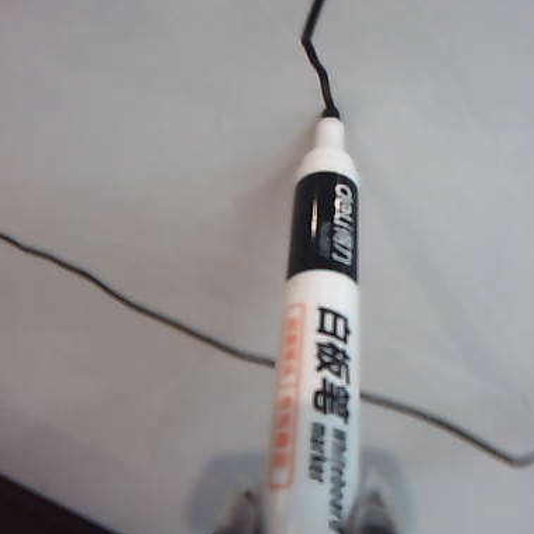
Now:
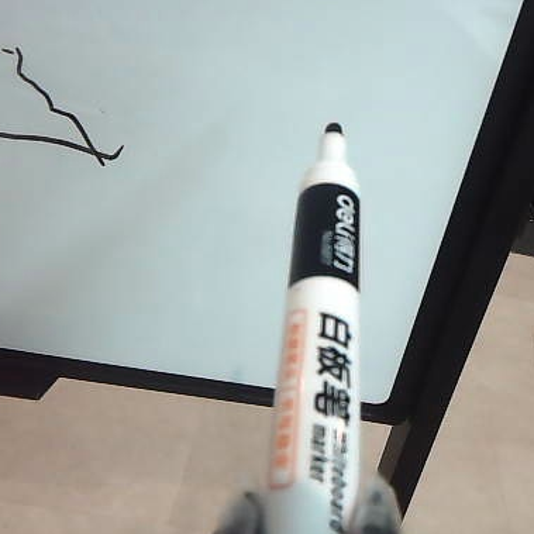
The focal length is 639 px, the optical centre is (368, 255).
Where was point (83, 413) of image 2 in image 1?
hidden
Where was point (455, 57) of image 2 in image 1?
out of view
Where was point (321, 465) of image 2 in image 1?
moved
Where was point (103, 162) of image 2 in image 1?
[497, 464]
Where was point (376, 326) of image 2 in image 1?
out of view
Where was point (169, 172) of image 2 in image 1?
out of view
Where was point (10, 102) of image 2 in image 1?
[376, 354]
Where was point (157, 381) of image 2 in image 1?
out of view
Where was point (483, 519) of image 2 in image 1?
out of view
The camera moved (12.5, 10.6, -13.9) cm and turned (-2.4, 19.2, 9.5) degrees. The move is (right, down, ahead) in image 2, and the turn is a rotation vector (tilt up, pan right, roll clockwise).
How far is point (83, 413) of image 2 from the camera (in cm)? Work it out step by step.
In image 1: hidden, so can't triangulate
Estimated depth ≈ 130.0 cm
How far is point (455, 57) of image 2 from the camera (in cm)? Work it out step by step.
In image 1: out of view, so can't triangulate
Estimated depth ≈ 32.2 cm
